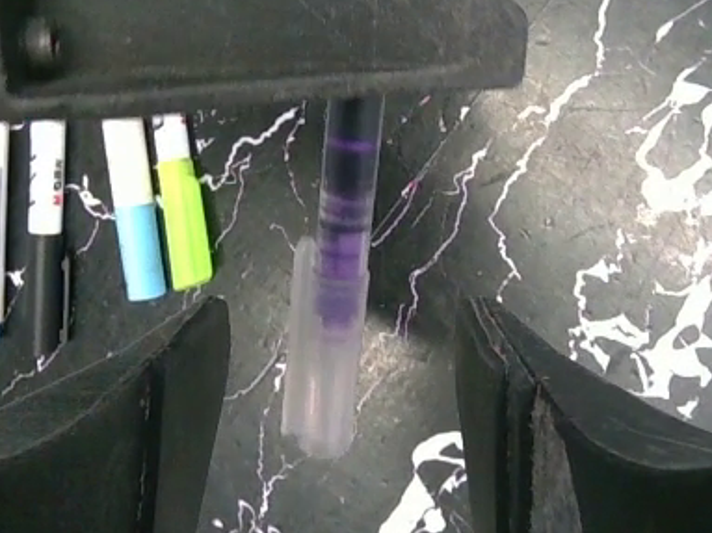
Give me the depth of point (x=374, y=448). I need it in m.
The depth is 0.242 m.
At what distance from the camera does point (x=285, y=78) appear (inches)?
That's 4.2 in.
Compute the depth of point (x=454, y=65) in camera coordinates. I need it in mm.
Its depth is about 114 mm.
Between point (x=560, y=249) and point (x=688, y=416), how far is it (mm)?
The distance is about 66 mm.
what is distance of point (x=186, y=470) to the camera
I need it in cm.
Maybe 11.3 cm.
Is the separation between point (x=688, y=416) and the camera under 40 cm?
Yes.
